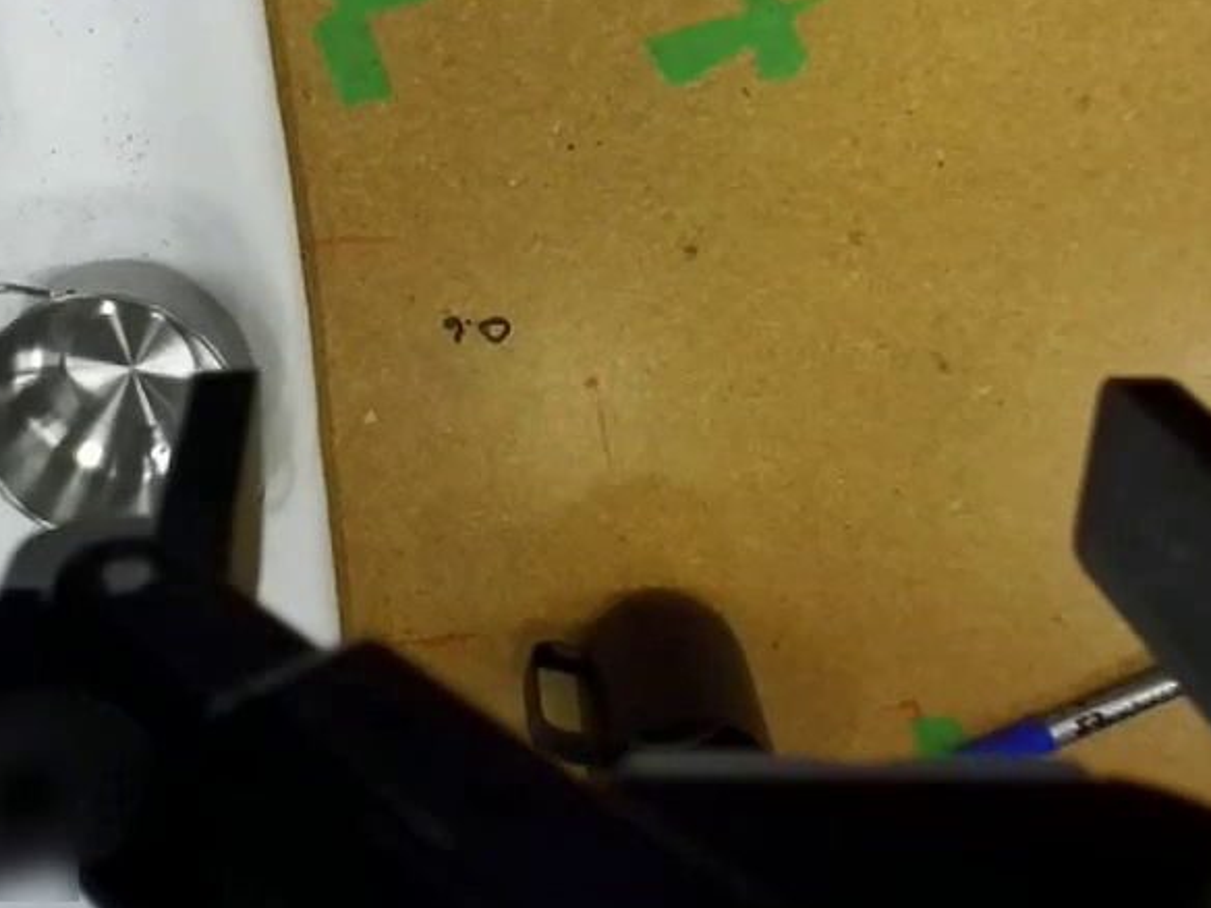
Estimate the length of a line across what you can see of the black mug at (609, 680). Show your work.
Real span ~ 10.5 cm
Opposite edges: (525, 690), (747, 664)
Span in the image = sqrt((747 - 525)**2 + (690 - 664)**2) = 224 px
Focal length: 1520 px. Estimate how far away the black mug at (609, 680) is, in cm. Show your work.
Depth = focal length * real span / span in the image = 1520 * 10.5 / 224 = 71.2 cm
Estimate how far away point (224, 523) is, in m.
0.13
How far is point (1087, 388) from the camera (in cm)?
68.4
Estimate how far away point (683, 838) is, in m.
0.08
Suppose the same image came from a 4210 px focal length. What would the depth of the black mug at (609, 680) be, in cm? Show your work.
Depth = focal length * real span / span in the image = 4210 * 10.5 / 224 = 197.3 cm
